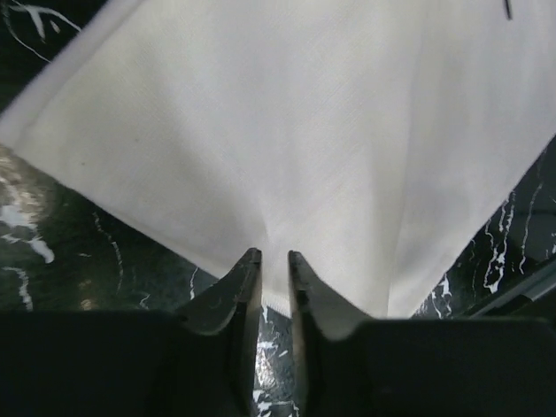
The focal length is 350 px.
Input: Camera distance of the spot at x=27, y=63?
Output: 11 centimeters
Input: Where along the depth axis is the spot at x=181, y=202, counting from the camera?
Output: 15 centimeters
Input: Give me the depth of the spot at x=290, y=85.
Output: 15 centimeters
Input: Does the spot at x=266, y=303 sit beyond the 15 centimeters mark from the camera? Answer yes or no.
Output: no
